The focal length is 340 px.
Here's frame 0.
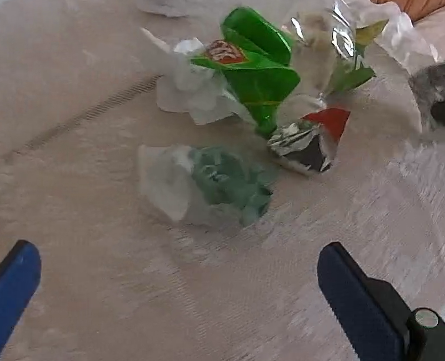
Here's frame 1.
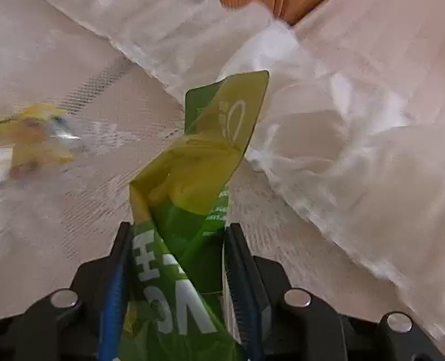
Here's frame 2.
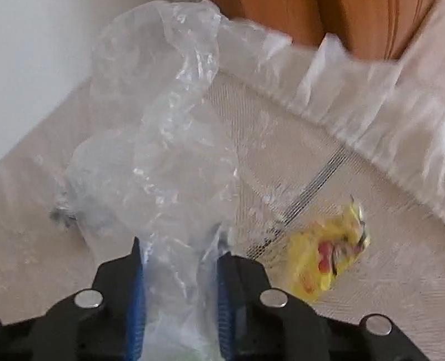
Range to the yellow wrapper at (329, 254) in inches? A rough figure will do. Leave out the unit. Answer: 8
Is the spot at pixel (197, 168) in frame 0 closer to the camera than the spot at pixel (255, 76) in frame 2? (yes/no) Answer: Yes.
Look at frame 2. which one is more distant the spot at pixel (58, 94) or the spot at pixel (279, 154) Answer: spot at pixel (58, 94)
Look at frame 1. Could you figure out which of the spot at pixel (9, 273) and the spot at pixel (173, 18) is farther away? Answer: spot at pixel (173, 18)
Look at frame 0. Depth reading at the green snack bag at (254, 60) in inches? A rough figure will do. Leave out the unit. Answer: 8
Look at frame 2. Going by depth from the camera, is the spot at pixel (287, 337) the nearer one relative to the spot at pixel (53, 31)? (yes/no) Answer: Yes.
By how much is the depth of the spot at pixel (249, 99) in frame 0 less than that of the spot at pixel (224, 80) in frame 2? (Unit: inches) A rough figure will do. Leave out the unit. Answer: 4
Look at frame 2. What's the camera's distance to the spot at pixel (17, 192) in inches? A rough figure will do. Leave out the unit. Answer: 13
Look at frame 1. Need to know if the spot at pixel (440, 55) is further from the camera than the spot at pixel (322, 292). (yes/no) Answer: Yes.
